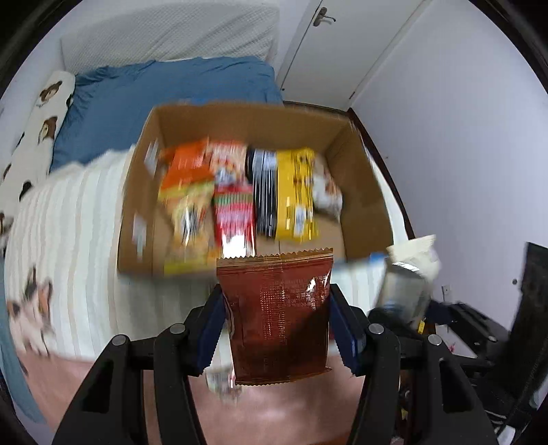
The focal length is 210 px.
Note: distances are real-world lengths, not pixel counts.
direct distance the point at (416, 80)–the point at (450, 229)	48 in
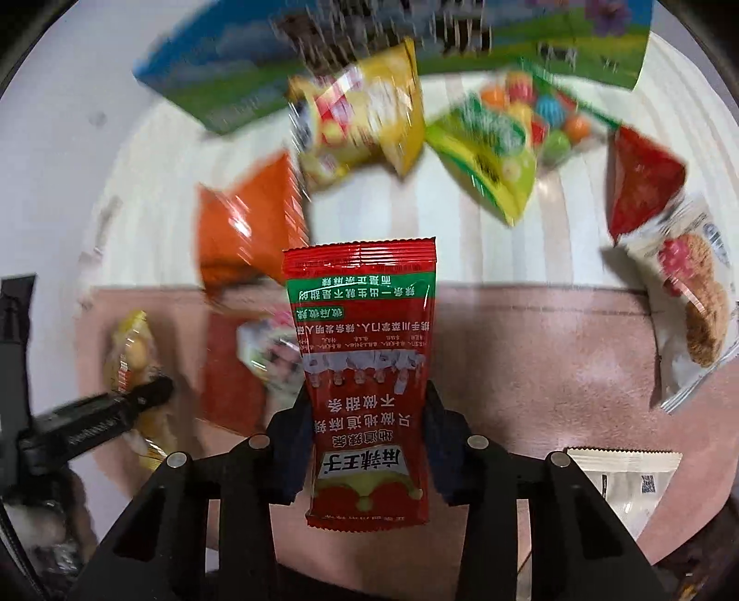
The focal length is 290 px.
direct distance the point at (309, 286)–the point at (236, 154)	7 in
